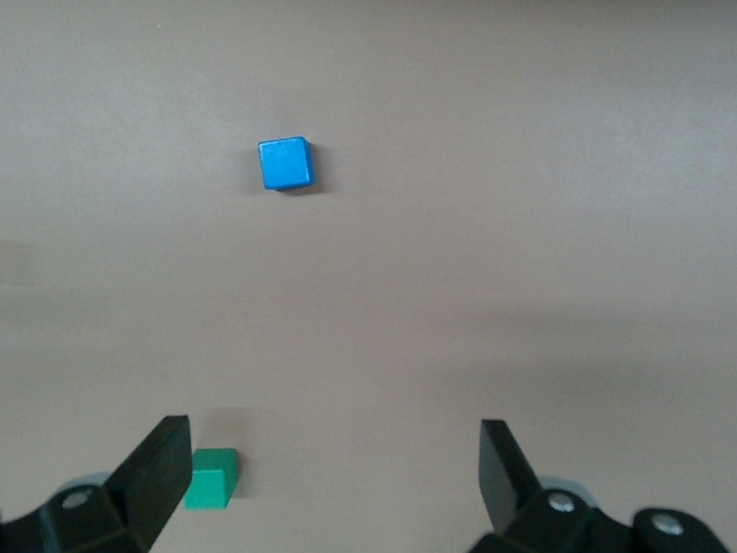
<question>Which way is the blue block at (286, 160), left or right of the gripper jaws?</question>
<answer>left</answer>
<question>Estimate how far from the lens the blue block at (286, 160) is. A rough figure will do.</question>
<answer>about 521 mm</answer>
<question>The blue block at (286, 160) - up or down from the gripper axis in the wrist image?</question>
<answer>up</answer>
